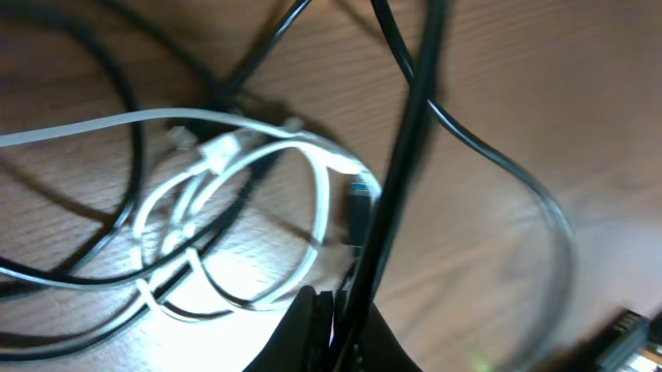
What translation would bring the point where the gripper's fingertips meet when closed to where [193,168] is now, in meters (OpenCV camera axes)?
(-0.060, -0.041, 0.051)

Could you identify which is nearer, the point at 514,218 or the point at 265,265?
the point at 265,265

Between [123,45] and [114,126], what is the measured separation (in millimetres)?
31

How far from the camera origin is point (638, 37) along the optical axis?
0.298m

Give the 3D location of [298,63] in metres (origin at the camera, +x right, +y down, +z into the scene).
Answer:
(-0.017, -0.059, 0.161)

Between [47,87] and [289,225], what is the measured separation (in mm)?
114

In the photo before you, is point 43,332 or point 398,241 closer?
point 43,332

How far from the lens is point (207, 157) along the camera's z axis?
14.6cm

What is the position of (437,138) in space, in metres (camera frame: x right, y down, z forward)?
(0.066, -0.030, 0.214)

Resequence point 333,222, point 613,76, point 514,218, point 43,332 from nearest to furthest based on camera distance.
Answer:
point 43,332
point 333,222
point 514,218
point 613,76

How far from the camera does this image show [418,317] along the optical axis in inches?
9.65

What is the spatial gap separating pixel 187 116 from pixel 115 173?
1.46 inches

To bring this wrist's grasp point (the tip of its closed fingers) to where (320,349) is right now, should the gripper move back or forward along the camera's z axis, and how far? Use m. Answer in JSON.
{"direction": "back", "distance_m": 0.024}

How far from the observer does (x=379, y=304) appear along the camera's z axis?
0.223 m

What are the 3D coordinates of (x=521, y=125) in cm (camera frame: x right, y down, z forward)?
(14.1, -4.6, 25.0)

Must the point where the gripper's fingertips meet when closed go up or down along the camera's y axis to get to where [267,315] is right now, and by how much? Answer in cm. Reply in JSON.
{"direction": "down", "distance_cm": 3.8}

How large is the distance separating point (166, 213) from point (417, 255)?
15.9 cm

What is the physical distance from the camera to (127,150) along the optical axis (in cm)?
13.6

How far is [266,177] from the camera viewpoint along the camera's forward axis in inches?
6.55

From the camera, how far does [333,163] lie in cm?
17.8

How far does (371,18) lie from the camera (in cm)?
17.3

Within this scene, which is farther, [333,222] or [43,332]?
[333,222]

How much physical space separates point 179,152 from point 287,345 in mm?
111

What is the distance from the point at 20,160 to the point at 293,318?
0.122 m

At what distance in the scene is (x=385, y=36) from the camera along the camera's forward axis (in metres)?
0.179

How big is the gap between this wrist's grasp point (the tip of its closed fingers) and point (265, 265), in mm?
89

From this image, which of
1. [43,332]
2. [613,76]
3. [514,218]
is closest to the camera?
[43,332]
